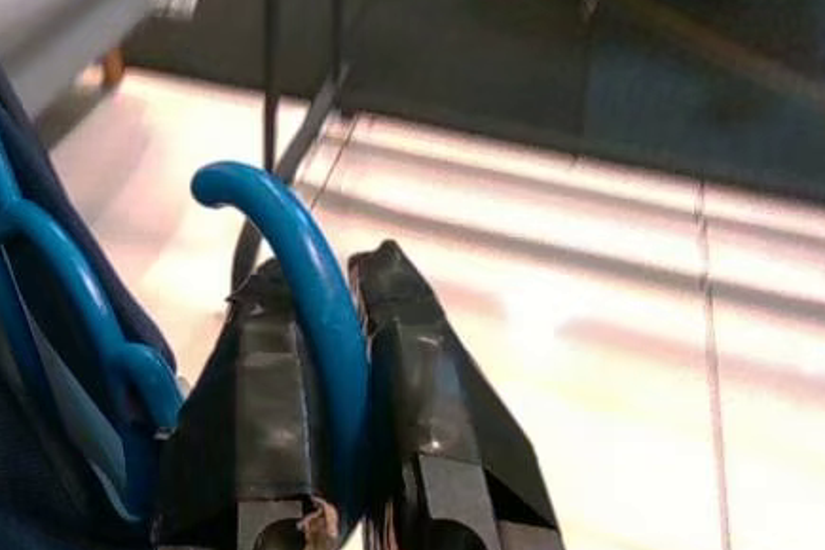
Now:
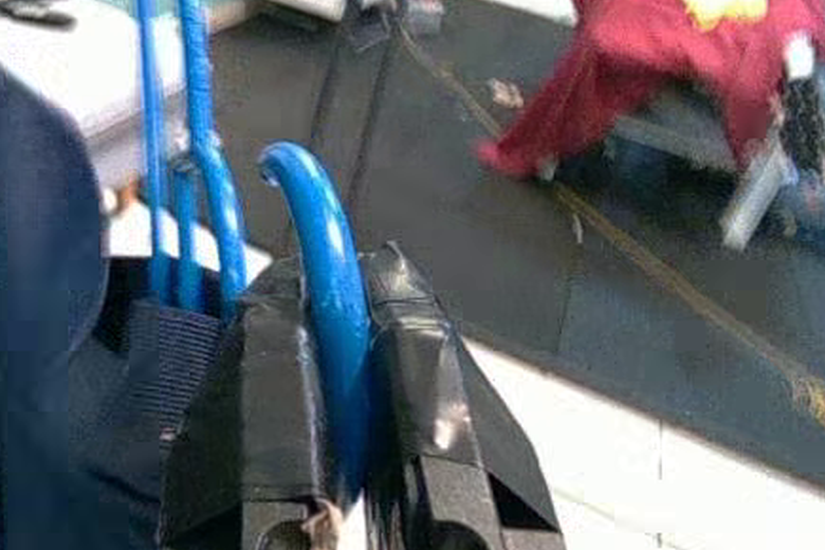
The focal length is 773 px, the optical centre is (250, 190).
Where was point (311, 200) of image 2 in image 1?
moved
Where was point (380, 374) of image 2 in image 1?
on the gripper
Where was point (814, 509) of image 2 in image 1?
out of view
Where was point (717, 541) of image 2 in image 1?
[768, 282]
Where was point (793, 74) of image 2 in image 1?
out of view
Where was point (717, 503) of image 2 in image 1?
[765, 246]
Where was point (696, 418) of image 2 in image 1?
[735, 167]
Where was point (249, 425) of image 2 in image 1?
on the gripper
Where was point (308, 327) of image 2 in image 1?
on the gripper
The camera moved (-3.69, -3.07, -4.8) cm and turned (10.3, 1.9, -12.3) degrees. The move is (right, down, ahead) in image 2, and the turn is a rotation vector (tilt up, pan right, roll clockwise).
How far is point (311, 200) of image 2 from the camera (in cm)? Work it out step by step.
Match in image 1: it moved, so can't triangulate
Estimated depth ≈ 9.0 cm
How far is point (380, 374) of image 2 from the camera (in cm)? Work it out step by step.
Match in image 1: it moves with the camera, so can't triangulate
Estimated depth ≈ 7.5 cm
